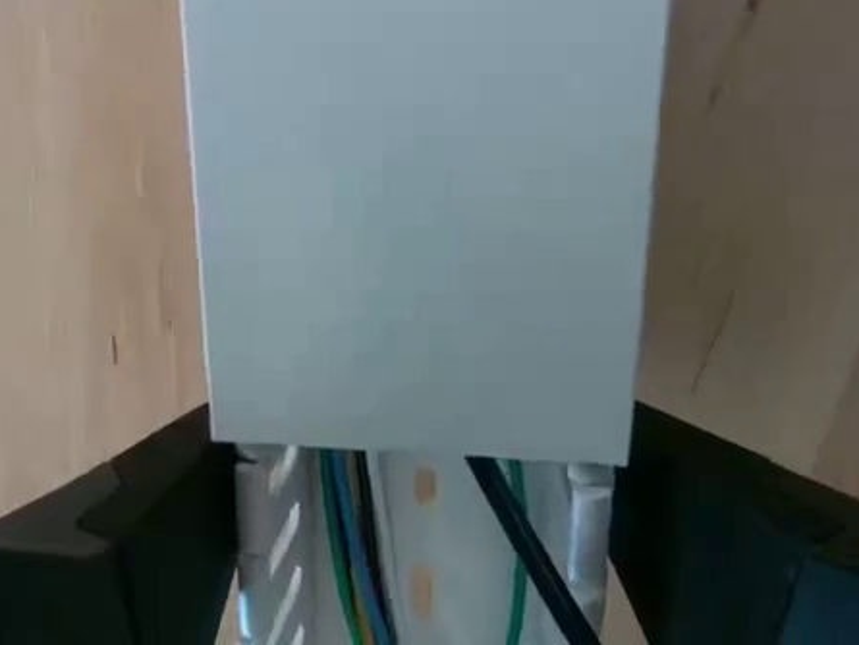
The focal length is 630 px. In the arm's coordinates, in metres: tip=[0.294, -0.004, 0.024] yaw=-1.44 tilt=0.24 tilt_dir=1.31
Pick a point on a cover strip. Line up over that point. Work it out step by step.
Cover strip: pixel (421, 180)
Where the gripper would land: (414, 411)
Offset right in the image ≈ 0.004 m
Offset up in the image ≈ 0.042 m
Image right, in the arm's axes = (cos(yaw), sin(yaw)) = (cos(-1.44), sin(-1.44)) = (0.130, -0.991)
Image up, in the arm's axes = (-sin(yaw), cos(yaw)) = (0.991, 0.130)
Move = offset right × image right + offset up × image up = 0.004 × (0.130, -0.991) + 0.042 × (0.991, 0.130) = (0.042, 0.001) m
Target = tip + move = (0.294, -0.004) + (0.042, 0.001) = (0.336, -0.003) m
Distance to move = √(0.042² + 0.001²) = 0.042 m
Already lined up (within 0.02 m)? 0.042 ≥ 0.02, so no
